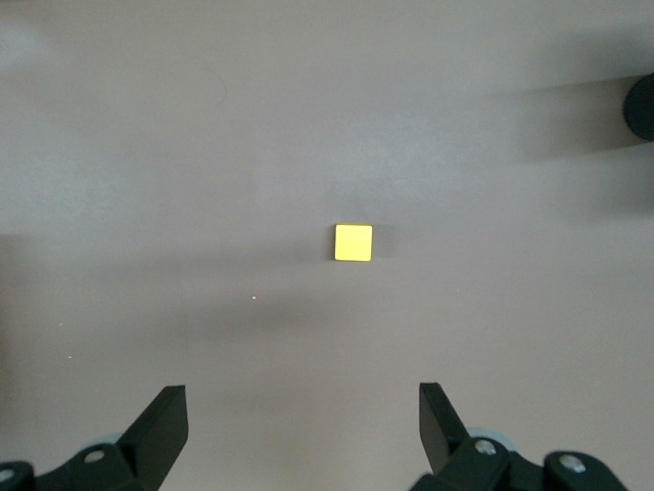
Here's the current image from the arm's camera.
How wide is the yellow block at (353, 235), so I know how far to open the claw?
Approximately 0.051 m.
Please tell me the depth of the yellow block at (353, 235) as seen from the camera.
Approximately 0.563 m.
